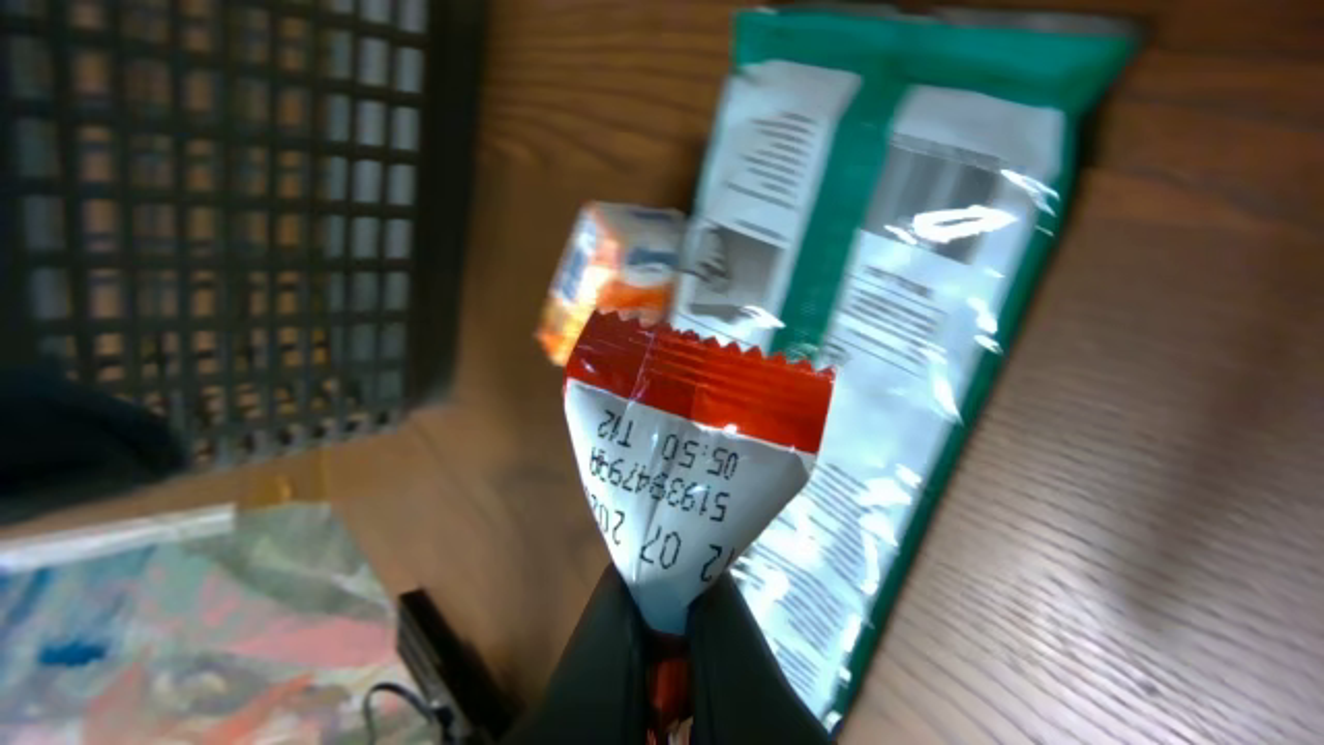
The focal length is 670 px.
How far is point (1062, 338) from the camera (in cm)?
18.9
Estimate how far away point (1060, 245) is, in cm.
18.8
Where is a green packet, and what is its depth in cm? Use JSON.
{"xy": [890, 168], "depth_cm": 20.8}
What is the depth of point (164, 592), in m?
0.831
